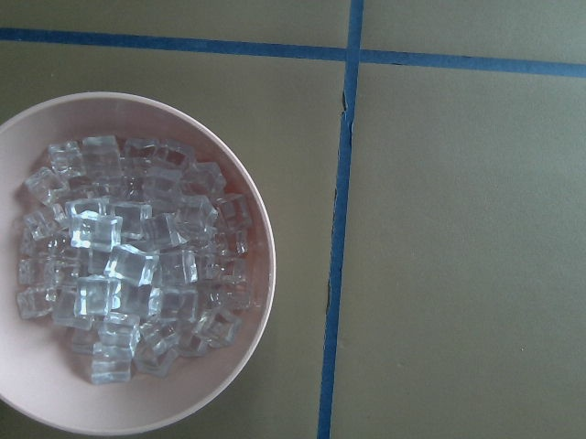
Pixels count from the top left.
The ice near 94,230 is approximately 3 centimeters in width.
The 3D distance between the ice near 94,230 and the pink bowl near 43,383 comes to 10 centimeters.
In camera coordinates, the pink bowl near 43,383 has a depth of 27 centimeters.
